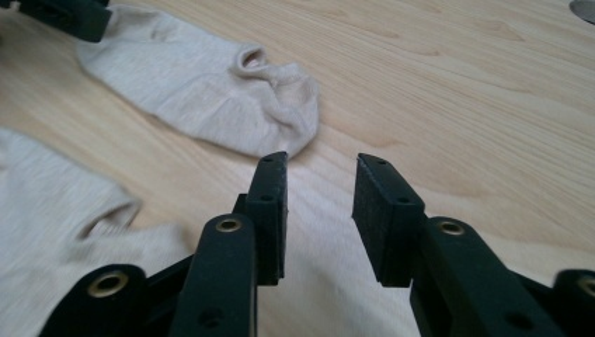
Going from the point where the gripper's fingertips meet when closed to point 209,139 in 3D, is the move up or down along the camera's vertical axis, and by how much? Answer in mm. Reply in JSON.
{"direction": "up", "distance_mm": 22}

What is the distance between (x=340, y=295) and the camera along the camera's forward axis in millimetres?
125

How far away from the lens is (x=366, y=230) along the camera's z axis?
88mm

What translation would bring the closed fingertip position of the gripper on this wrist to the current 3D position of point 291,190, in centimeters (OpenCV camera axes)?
(-1.2, 0.4, 4.0)

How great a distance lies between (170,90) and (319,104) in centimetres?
9.2

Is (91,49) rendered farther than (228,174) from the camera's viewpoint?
Yes

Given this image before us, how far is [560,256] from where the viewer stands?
0.138m

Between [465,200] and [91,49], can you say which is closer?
[465,200]

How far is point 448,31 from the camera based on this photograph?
0.240 metres

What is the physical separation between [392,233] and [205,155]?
11.7 cm

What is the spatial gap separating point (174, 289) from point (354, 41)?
21.5 cm

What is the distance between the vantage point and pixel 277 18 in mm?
241

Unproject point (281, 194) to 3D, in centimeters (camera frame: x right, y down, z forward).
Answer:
(-0.4, 0.7, 7.9)

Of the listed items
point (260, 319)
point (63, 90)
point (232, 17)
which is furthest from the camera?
point (232, 17)

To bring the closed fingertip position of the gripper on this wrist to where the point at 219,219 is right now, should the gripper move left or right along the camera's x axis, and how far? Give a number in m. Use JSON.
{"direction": "left", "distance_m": 0.027}

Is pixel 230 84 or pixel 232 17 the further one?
pixel 232 17

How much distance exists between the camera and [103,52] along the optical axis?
207 millimetres

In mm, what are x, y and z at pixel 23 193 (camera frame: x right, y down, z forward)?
(-125, 11, 139)

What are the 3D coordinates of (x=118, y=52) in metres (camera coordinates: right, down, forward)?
(-0.121, -0.078, 0.205)

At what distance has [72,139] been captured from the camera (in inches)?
6.50

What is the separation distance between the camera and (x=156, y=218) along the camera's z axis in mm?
141

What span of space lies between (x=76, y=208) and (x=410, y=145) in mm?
170

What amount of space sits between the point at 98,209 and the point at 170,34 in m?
0.145

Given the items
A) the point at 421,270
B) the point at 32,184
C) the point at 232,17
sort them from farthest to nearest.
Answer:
1. the point at 232,17
2. the point at 32,184
3. the point at 421,270

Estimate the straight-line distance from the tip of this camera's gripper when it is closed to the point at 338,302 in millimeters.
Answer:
50

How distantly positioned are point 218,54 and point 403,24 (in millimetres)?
149

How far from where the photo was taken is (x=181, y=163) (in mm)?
159
